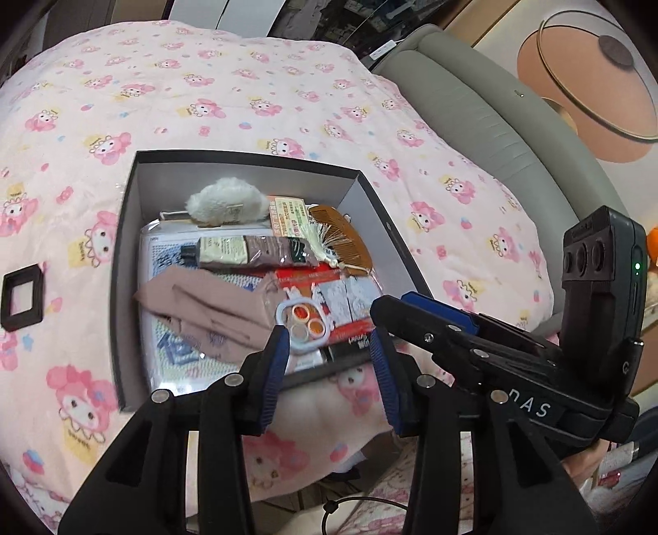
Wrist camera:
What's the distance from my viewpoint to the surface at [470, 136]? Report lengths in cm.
75.3 centimeters from the camera.
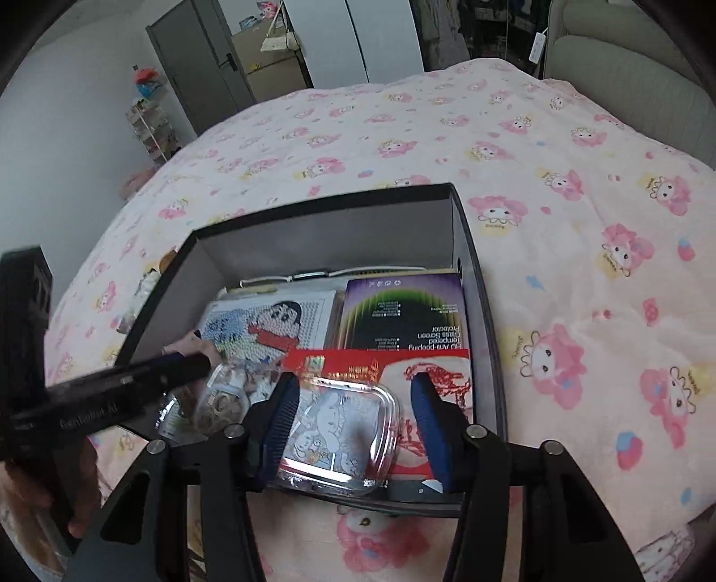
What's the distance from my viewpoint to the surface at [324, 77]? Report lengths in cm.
140.0 centimeters from the camera.
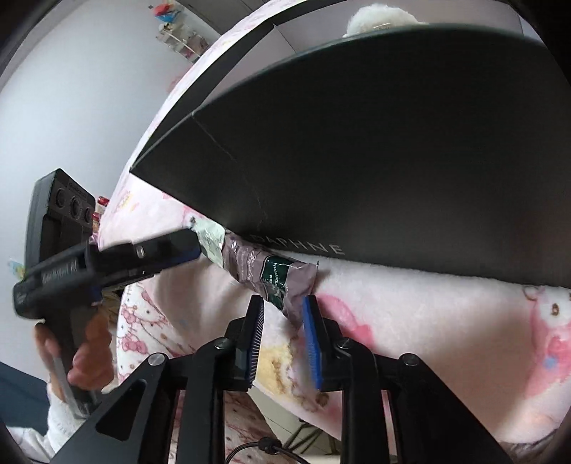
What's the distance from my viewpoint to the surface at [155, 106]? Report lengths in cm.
157.0 centimeters from the camera.
